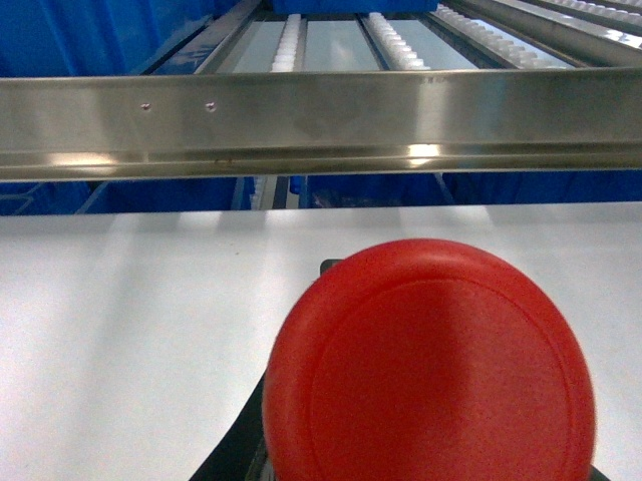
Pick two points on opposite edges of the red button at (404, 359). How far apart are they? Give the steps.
Actual size ≈ 4.8 cm
Edge pixels: (269, 359), (584, 359)
Size in pixels = 584 - 269 = 315 px
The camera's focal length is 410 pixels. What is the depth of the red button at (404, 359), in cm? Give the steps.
Distance from the camera = focal length × actual size / size in pixels = 410 × 4.8 / 315 = 6.2 cm
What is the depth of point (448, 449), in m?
0.06
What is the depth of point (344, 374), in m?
0.06
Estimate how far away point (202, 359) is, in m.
0.36
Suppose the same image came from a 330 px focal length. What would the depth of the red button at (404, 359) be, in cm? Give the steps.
Distance from the camera = focal length × actual size / size in pixels = 330 × 4.8 / 315 = 5.0 cm
